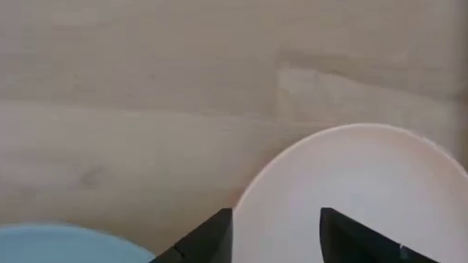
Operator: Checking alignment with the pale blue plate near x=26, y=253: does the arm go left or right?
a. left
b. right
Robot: a
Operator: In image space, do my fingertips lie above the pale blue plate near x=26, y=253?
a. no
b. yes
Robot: b
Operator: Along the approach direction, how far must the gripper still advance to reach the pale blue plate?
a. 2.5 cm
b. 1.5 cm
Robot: a
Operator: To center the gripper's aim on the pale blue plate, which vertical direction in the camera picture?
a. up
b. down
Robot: b
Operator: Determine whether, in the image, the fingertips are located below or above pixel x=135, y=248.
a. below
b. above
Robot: b
